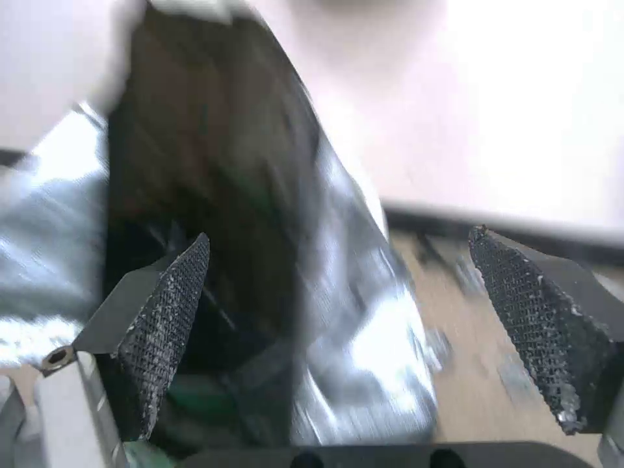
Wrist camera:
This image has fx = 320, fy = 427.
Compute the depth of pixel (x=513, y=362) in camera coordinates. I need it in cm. Roughly 45.8 cm.
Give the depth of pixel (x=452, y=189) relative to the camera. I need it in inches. Roughly 23.4 in.
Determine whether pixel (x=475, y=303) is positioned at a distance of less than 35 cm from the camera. No.
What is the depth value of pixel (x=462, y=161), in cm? Roughly 56.6 cm.
